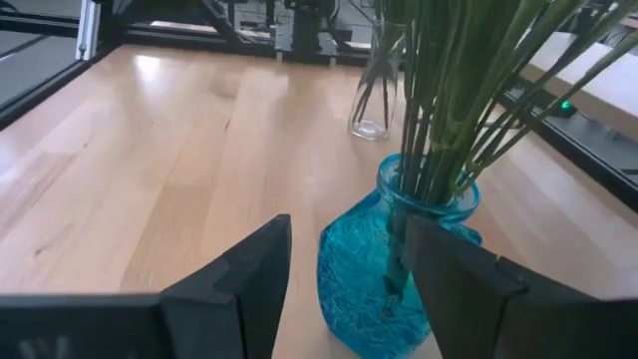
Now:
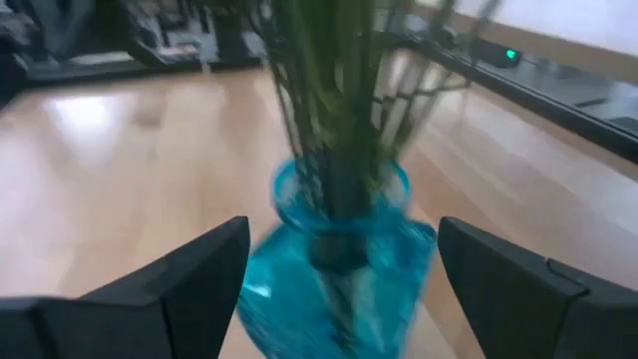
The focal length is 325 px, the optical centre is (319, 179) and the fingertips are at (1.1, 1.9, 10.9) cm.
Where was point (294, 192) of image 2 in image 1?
[392, 176]
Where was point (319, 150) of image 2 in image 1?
[423, 154]
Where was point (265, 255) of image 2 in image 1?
[352, 215]
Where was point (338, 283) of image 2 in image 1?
[400, 250]
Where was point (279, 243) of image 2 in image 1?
[368, 206]
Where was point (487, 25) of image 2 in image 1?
[550, 78]
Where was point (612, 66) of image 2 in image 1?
out of view
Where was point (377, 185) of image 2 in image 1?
[458, 190]
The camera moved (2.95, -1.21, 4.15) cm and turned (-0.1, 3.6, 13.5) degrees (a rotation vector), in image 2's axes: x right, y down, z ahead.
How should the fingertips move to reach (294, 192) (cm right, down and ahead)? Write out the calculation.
Match in image 1: (392, 176)
Lens distortion: small
With the camera's turn undone = (392, 176) rotated by (0.1, -3.6, -13.5) degrees = (368, 161)
Disparity in x = 368 − 294 = 74 px
Pixels from centre = 368 − 319 = 49 px
Depth = (focal length × move right − pixels from centre × move ahead) / disparity = (325 × 2.95 − 49 × 4.15) / 74 = (958.75 − 203.35) / 74 = 755.4 / 74 = 10.2 cm
Right of the camera = (x − centre x) × depth / focal length = (294 − 319) × 10.2 / 325 = -0.8 cm
Down from the camera = (y − centre y) × depth / focal length = (192 − 179) × 10.2 / 325 = 0.4 cm
Offset = (right, down, depth) − fingertips = (-0.8, 0.4, 10.2) − (1.1, 1.9, 10.9) = (-1.9, -1.5, -0.7) cm
Between the fingers? maybe
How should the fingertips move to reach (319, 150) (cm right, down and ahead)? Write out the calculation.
Match in image 1: (423, 154)
Lens distortion: small
With the camera's turn undone = (423, 154) rotated by (0.1, -3.6, -13.5) degrees = (393, 133)
Disparity in x = 393 − 319 = 74 px
Pixels from centre = 393 − 319 = 74 px
Depth = (focal length × move right − pixels from centre × move ahead) / disparity = (325 × 2.95 − 74 × 4.15) / 74 = (958.75 − 307.1) / 74 = 651.65 / 74 = 8.8 cm
Right of the camera = (x − centre x) × depth / focal length = (319 − 319) × 8.8 / 325 = 0.0 cm
Down from the camera = (y − centre y) × depth / focal length = (150 − 179) × 8.8 / 325 = -0.8 cm
Offset = (right, down, depth) − fingertips = (0.0, -0.8, 8.8) − (1.1, 1.9, 10.9) = (-1.1, -2.7, -2.1) cm
Between the fingers? no
